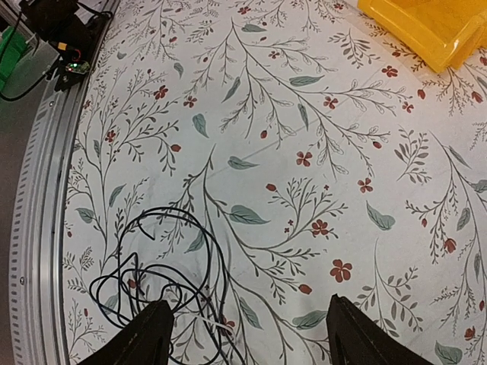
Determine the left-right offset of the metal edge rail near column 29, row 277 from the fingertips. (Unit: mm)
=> Left by 270 mm
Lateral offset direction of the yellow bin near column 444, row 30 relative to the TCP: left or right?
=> Right
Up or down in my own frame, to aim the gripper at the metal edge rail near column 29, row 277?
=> Down
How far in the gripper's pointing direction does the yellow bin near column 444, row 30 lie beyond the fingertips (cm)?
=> Around 21.4 cm
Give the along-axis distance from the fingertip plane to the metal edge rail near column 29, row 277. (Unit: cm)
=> Around 9.6 cm
